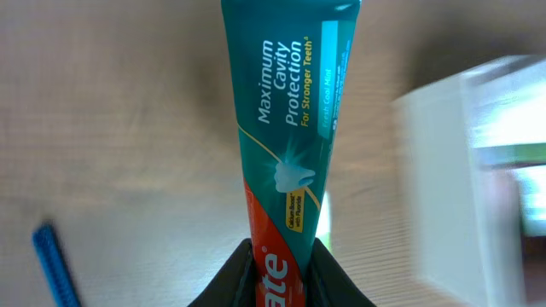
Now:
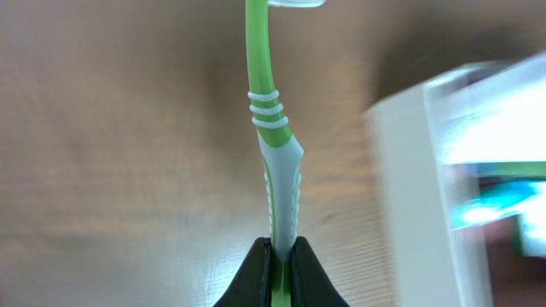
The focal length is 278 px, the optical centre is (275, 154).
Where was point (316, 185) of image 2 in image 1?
[351, 162]
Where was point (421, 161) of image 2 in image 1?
[456, 139]
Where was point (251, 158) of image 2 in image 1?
hidden
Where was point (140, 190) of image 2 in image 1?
[197, 155]
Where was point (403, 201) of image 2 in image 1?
[432, 177]
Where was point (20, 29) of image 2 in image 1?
out of view
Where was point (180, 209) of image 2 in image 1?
[232, 174]
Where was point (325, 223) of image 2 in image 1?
[357, 196]
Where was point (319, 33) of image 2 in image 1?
[360, 27]
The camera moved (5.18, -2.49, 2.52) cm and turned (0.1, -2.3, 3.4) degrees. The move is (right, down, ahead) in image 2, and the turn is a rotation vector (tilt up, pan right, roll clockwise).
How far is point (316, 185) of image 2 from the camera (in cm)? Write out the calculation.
In image 1: (351, 162)
Lens distortion: small
With the camera's turn undone = (351, 162) rotated by (-0.1, 2.3, -3.4) degrees = (363, 158)
Shift in x = 363 - 316 = 47 px
Pixels from centre = 363 - 275 = 88 px
Depth = (focal length * move right - pixels from centre * move ahead) / shift = (278 * 5.18 - 88 * 2.52) / 47 = (1440.04 - 221.76) / 47 = 1218.28 / 47 = 25.9 cm
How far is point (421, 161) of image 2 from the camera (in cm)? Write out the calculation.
In image 1: (456, 139)
Lens distortion: small
With the camera's turn undone = (456, 139) rotated by (-0.1, 2.3, -3.4) degrees = (471, 128)
Shift in x = 471 - 421 = 50 px
Pixels from centre = 471 - 275 = 196 px
Depth = (focal length * move right - pixels from centre * move ahead) / shift = (278 * 5.18 - 196 * 2.52) / 50 = (1440.04 - 493.92) / 50 = 946.12 / 50 = 18.9 cm
